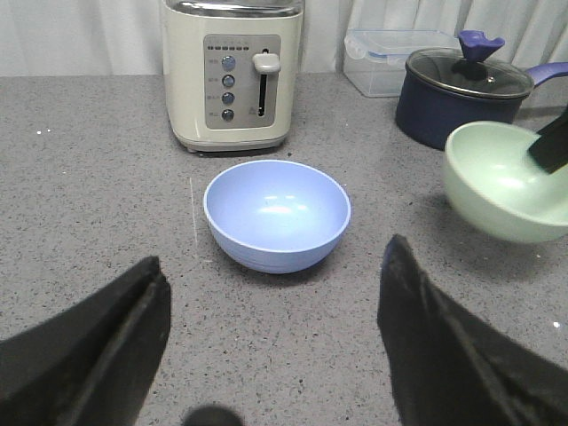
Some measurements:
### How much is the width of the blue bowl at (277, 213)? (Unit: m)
0.127 metres.

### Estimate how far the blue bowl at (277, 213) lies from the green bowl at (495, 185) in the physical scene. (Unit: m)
0.221 metres.

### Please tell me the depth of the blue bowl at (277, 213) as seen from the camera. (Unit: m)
0.454 metres.

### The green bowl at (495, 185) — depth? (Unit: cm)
44.2 centimetres.

